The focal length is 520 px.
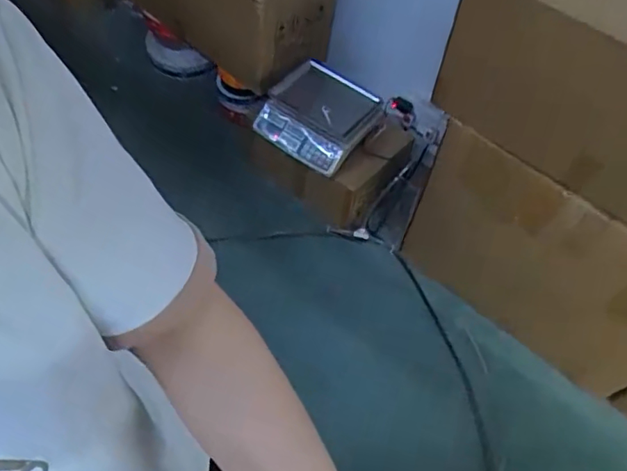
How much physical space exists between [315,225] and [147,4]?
2.828ft

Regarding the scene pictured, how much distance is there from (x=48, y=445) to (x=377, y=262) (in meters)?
1.328

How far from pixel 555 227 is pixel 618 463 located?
592 mm

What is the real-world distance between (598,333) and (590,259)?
0.240m

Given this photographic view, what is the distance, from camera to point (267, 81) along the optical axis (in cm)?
150.9

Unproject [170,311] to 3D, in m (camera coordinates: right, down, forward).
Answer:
(-0.089, 0.047, 0.322)

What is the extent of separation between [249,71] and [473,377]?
1054mm

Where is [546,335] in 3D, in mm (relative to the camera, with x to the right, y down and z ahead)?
(582, 252, 1325)

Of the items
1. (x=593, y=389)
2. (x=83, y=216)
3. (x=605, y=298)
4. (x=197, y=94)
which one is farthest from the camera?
(x=197, y=94)

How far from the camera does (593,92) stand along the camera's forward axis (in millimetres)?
899

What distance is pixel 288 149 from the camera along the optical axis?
1375 millimetres

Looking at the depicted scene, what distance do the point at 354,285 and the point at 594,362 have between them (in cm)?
64.1

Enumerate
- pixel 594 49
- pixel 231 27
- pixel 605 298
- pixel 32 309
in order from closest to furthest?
pixel 32 309, pixel 594 49, pixel 605 298, pixel 231 27

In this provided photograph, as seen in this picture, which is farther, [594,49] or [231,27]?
[231,27]

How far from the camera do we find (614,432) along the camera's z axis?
1.250m

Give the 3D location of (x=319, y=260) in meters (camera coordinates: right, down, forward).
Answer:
(0.016, 0.077, 1.577)

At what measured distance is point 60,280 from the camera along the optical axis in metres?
0.221

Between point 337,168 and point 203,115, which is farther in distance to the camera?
point 203,115

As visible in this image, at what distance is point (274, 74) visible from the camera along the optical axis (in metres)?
1.482

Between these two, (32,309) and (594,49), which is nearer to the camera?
(32,309)

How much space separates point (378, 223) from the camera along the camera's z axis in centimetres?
150.2

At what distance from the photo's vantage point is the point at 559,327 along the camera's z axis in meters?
1.282

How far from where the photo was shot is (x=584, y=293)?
1174 millimetres
